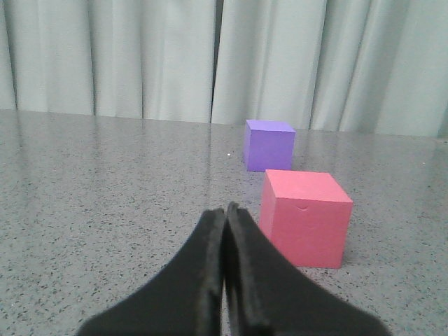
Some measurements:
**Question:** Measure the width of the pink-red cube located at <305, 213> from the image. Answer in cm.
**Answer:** 7.5 centimetres

